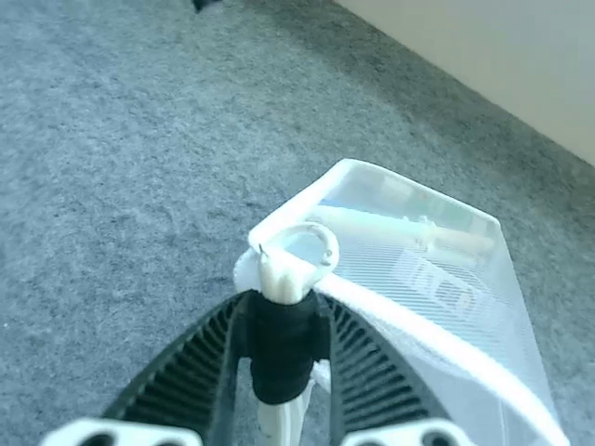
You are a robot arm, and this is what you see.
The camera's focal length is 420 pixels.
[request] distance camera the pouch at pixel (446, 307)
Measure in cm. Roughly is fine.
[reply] 25 centimetres
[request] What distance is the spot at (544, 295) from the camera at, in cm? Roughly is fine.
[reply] 30 centimetres
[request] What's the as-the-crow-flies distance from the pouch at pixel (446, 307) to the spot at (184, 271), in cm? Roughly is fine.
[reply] 16 centimetres
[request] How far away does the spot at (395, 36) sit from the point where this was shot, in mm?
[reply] 467 millimetres
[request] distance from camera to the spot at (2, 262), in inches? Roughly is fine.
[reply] 9 inches
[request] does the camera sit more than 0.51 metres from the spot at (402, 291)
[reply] No
